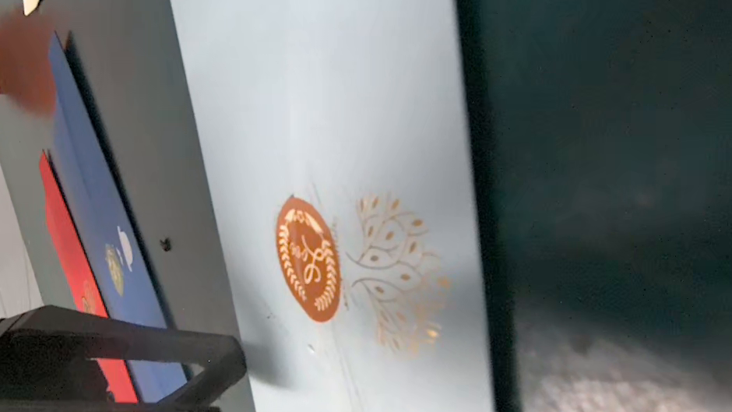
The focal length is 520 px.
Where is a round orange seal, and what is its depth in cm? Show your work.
Location: (304, 237)
Edges: (288, 198), (329, 319)
Size in pixels = sqrt((329 - 288)**2 + (319 - 198)**2) = 128 px
Physical size ~ 3.1 cm
Depth = focal length * physical size / size in pixels = 520 * 3.1 / 128 = 12.6 cm
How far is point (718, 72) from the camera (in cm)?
5.9
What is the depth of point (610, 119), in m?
0.07
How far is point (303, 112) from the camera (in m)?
0.12
